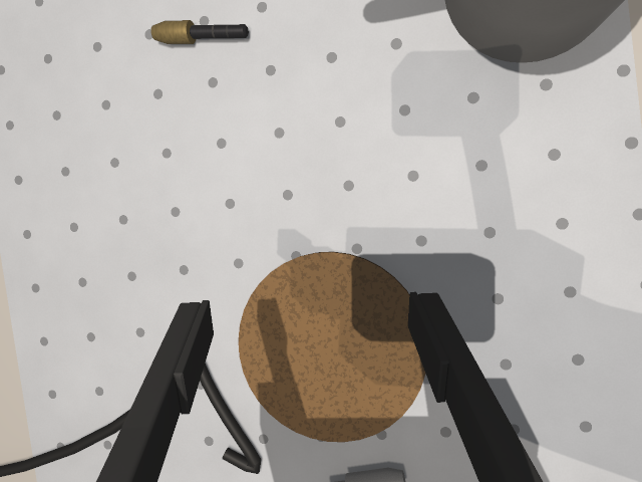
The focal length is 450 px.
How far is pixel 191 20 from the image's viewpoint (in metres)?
0.232

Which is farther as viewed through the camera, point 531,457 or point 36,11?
point 36,11

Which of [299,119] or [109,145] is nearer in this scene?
[299,119]

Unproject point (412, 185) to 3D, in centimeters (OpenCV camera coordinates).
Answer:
(4.5, -2.7, 22.1)

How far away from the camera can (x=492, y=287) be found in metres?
0.217

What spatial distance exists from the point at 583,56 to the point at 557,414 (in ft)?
0.540

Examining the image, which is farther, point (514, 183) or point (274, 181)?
point (274, 181)

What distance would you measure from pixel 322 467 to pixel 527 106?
0.206m

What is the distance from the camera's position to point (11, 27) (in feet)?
0.852

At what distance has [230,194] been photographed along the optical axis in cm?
24.0

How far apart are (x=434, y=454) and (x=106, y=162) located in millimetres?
233

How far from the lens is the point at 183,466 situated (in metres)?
0.255

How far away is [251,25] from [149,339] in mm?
177

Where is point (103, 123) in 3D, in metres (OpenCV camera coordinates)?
(-0.120, -0.065, 0.252)

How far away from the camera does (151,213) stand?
250mm

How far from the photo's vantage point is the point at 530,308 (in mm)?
214

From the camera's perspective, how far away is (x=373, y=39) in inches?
8.69
